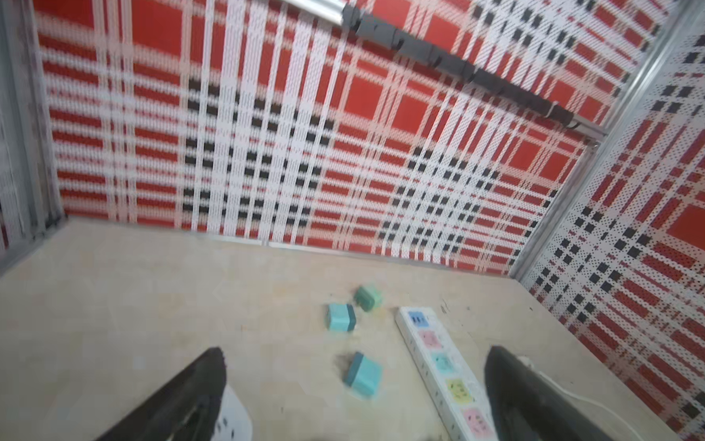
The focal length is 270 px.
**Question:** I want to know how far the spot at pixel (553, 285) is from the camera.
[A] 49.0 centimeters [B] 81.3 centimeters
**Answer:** [B] 81.3 centimeters

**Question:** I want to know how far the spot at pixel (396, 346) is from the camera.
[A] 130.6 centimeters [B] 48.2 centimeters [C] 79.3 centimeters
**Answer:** [B] 48.2 centimeters

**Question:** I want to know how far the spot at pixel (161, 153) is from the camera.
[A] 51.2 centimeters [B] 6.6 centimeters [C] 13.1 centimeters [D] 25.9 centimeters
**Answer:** [A] 51.2 centimeters

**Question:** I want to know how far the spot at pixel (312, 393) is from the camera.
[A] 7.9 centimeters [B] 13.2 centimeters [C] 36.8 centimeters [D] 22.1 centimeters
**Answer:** [C] 36.8 centimeters

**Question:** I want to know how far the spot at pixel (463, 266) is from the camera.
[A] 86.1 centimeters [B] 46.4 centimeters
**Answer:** [A] 86.1 centimeters

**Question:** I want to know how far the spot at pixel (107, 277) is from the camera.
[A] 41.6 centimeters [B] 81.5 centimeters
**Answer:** [A] 41.6 centimeters

